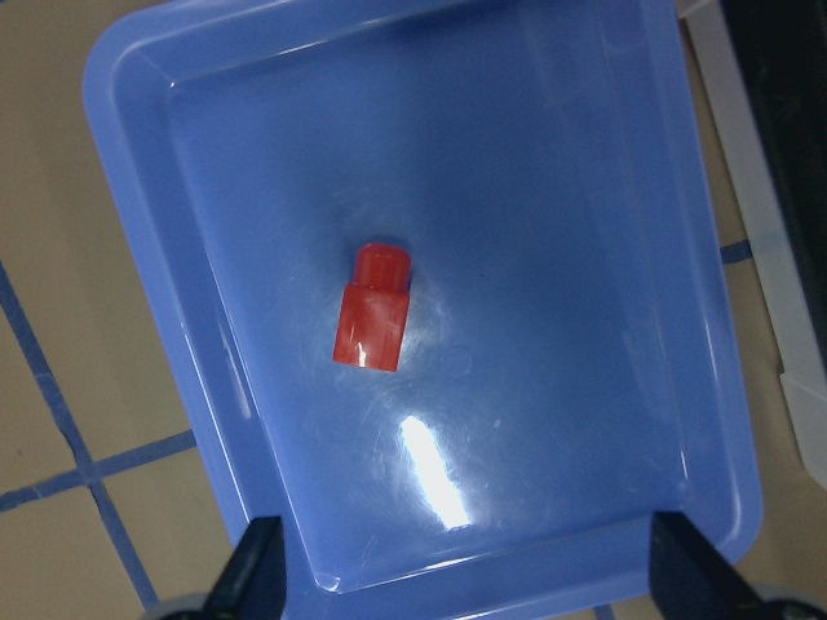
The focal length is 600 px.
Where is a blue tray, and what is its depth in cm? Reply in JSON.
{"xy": [195, 258], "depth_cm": 29.5}
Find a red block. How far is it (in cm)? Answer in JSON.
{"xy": [372, 311], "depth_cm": 27.8}
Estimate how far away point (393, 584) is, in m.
0.337
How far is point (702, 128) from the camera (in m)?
0.294
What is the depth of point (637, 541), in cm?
32.6
